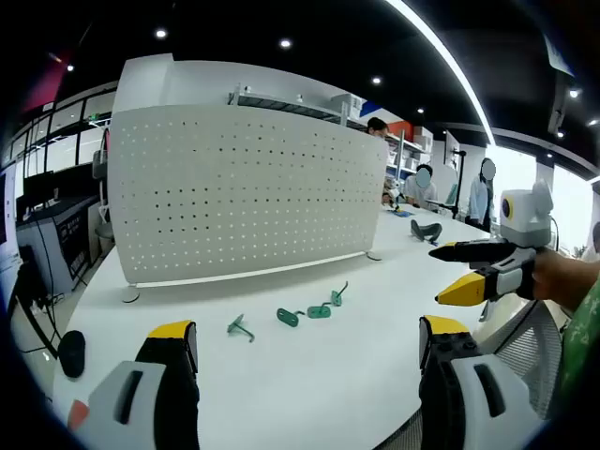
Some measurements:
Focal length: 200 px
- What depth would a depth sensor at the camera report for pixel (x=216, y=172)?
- Roughly 34.0 centimetres.
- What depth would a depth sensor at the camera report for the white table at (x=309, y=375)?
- Roughly 22.0 centimetres.
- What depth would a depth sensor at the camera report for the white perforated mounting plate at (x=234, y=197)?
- Roughly 37.6 centimetres.
